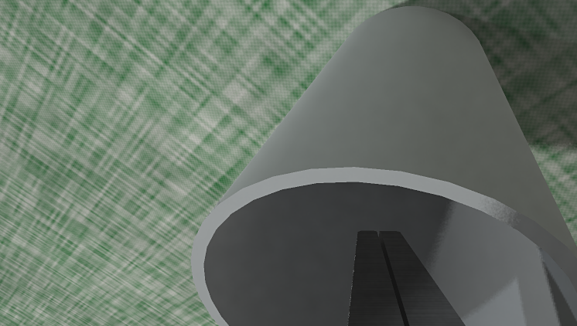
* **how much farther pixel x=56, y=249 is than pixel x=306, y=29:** 6.2 inches
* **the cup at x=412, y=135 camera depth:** 3.0 inches
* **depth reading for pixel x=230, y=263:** 4.3 inches
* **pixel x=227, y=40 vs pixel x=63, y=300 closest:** pixel x=227, y=40
